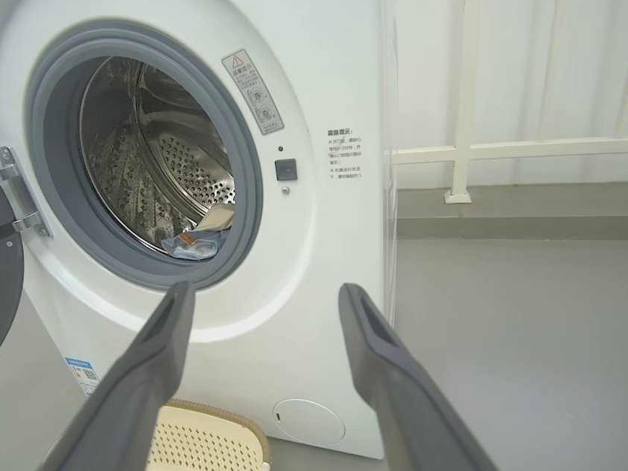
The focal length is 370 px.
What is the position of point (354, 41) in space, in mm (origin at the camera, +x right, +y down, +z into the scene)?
(32, -154, 296)

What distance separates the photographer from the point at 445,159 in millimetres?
1096

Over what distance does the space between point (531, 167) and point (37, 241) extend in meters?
1.262

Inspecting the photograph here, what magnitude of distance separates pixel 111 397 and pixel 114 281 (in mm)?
522

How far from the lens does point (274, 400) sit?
52.3 centimetres

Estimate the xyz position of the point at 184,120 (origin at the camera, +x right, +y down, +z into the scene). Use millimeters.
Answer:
(-250, -223, 682)

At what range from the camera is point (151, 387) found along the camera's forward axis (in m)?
0.067

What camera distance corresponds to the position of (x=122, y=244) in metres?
0.522

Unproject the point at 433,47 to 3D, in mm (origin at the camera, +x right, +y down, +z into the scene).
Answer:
(308, -490, 998)

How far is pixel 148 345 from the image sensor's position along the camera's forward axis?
0.073 m

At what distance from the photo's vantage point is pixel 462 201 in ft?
3.775

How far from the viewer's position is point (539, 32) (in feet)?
3.123

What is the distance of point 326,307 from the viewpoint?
1.396ft

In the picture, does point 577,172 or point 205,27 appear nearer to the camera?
point 205,27

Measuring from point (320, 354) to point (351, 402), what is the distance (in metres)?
0.086

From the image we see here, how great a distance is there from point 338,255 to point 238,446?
30.5 cm

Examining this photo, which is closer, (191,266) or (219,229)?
(191,266)

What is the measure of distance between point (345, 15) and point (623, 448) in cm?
67.0

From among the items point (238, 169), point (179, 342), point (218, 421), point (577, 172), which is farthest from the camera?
point (577, 172)

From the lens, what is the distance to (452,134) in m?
1.094

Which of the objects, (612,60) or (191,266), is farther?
(612,60)

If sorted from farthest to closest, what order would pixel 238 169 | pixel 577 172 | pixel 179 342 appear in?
1. pixel 577 172
2. pixel 238 169
3. pixel 179 342

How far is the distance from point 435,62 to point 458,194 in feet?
1.229
